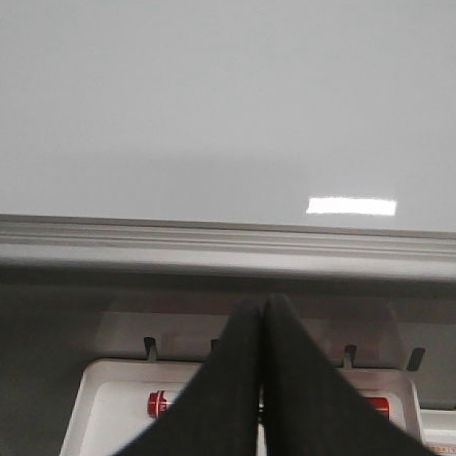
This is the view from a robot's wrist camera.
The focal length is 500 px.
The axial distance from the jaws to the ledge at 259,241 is 3 inches.
